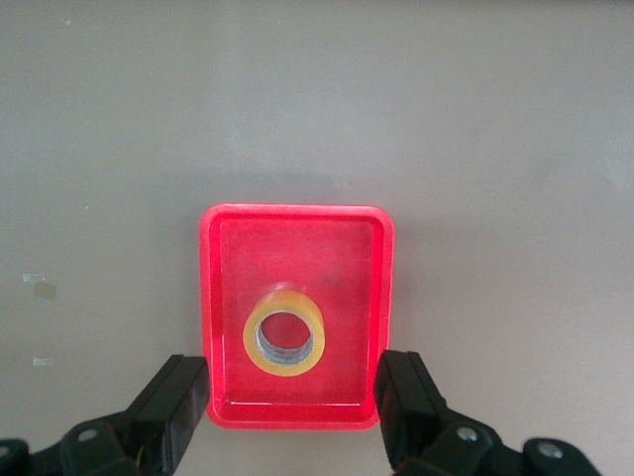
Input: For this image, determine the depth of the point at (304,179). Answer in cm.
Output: ~54.1 centimetres
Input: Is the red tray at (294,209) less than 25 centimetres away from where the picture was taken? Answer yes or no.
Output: no
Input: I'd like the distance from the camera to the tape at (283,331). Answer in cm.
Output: ~57.5 centimetres
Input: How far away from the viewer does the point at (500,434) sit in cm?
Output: ~60.5 centimetres
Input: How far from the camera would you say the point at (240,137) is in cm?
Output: ~53.2 centimetres
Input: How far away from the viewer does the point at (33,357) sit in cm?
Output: ~57.8 centimetres
